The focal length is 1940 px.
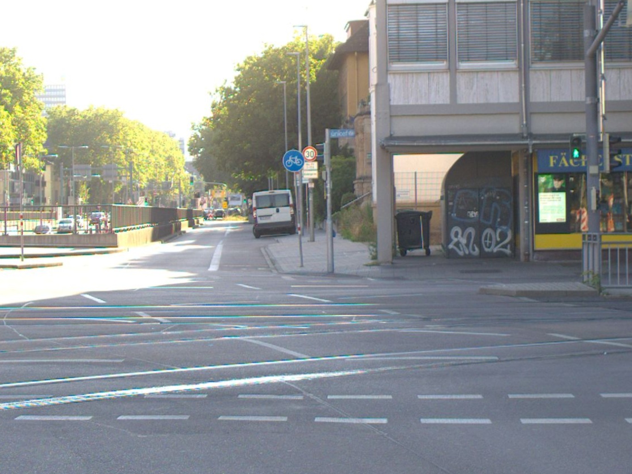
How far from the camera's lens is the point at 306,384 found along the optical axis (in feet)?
52.6

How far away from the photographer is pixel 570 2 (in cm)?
4947

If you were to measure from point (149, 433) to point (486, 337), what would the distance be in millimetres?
9126

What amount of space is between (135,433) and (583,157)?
36.2m

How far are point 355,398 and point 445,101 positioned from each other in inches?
1385

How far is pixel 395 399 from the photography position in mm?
15253

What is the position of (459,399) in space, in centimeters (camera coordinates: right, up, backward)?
(110, -124, -1497)

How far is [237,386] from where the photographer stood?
1614 centimetres

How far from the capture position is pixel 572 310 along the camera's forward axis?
2742cm

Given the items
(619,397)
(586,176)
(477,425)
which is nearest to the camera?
(477,425)

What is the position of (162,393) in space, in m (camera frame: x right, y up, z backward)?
(-1.23, -1.24, -15.49)

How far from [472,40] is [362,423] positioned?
36.9 metres

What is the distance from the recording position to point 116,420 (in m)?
13.6

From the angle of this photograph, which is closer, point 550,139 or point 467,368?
point 467,368

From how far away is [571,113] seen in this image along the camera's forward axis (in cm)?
4962

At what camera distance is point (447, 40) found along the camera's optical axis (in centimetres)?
4962

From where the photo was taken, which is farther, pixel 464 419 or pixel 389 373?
pixel 389 373

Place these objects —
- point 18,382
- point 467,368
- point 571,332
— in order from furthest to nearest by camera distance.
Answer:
1. point 571,332
2. point 467,368
3. point 18,382

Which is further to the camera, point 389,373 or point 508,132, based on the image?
point 508,132

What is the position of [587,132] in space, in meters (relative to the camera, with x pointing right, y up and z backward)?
(6.89, 2.64, -49.61)

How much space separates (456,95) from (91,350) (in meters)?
30.3

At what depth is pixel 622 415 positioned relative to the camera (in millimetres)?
13960

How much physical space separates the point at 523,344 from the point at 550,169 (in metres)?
29.3
